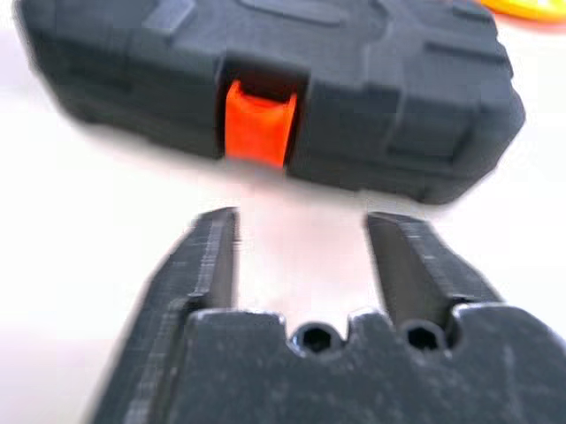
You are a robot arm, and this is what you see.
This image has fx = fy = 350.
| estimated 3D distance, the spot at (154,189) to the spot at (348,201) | 97mm |
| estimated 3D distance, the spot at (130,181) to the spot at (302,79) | 96mm |
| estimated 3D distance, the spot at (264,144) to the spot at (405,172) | 66mm |
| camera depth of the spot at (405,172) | 162mm |
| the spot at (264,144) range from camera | 152mm |
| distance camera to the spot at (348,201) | 182mm |
